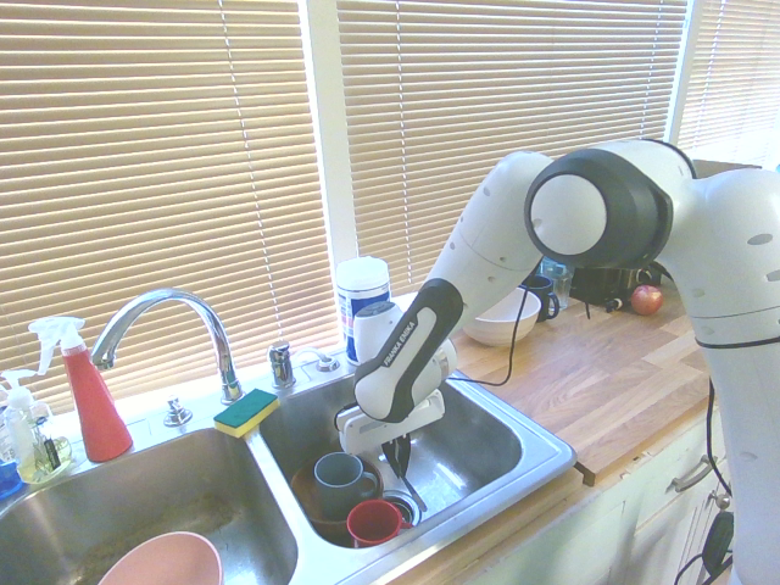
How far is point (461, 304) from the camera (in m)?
0.571
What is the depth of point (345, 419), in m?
0.814
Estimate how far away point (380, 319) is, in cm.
75.6
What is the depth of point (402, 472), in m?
0.904
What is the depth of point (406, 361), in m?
0.623
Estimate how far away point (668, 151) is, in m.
0.439
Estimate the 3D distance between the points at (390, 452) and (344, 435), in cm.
11.1
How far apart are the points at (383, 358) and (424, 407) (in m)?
0.268
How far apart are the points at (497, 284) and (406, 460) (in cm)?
47.1
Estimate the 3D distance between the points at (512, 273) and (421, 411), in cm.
40.1
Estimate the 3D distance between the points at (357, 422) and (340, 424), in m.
0.030
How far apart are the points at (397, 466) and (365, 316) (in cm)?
31.7
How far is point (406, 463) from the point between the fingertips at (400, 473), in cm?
3.0
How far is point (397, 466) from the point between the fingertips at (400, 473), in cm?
3.2
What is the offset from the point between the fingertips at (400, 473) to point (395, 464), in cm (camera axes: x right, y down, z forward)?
-1.0, -2.6, -2.6
